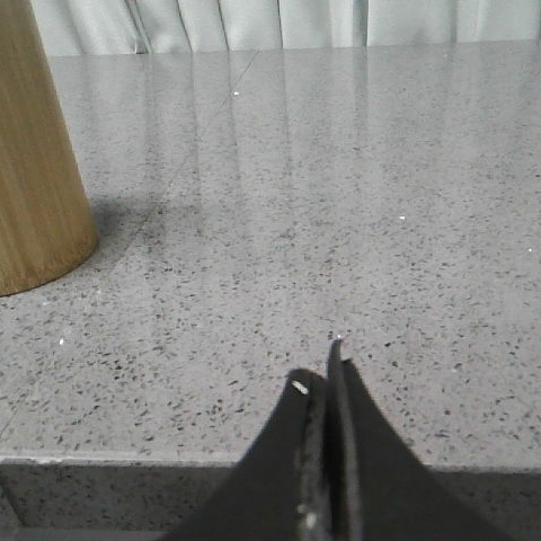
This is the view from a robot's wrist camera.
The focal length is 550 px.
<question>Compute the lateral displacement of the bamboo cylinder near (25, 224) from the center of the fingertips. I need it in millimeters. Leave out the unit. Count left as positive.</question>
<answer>135</answer>
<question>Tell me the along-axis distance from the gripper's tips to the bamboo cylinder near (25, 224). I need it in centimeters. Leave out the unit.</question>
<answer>14.4</answer>
